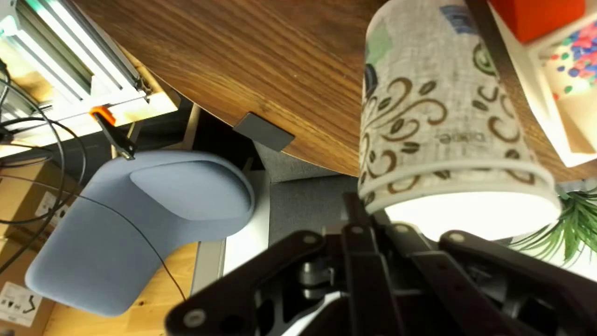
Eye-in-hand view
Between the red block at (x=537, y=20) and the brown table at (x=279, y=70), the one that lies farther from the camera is the brown table.
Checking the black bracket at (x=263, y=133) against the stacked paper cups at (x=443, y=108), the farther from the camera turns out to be the black bracket.
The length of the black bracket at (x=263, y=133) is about 5.1 centimetres.
